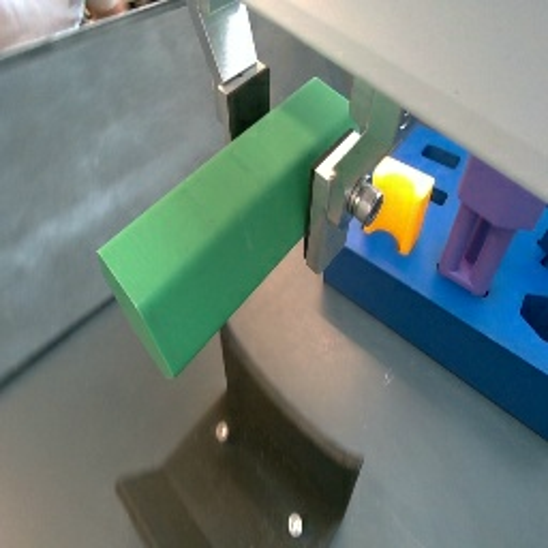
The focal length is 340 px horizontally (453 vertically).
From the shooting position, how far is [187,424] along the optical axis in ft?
0.92

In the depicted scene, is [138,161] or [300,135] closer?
[300,135]

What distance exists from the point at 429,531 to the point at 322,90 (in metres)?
0.24

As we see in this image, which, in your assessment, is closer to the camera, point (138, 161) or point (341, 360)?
point (341, 360)

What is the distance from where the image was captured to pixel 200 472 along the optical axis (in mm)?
253

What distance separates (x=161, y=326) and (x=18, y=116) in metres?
0.34

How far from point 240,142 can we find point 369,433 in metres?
0.22

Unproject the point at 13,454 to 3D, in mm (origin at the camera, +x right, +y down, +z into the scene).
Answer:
(-206, 110, 269)

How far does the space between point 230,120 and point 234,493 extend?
199 mm

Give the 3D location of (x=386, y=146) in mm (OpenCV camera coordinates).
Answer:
(40, -32, 111)

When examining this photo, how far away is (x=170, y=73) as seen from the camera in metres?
0.42

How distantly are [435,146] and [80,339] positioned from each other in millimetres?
447

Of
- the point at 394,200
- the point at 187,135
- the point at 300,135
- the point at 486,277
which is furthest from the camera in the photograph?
the point at 187,135

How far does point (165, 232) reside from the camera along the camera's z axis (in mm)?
108

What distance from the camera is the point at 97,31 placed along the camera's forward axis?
1.238 feet

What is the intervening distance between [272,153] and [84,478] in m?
0.25

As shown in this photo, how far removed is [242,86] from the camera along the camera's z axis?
0.14m

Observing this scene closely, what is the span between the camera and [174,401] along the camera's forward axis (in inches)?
11.52

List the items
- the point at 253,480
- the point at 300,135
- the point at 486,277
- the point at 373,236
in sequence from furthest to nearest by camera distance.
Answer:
1. the point at 373,236
2. the point at 486,277
3. the point at 253,480
4. the point at 300,135

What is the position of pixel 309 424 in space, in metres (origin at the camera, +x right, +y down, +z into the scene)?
(0.027, 0.074, 0.219)

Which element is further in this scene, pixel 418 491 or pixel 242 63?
pixel 418 491

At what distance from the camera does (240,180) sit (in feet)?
0.39

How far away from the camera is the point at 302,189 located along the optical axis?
5.14 inches
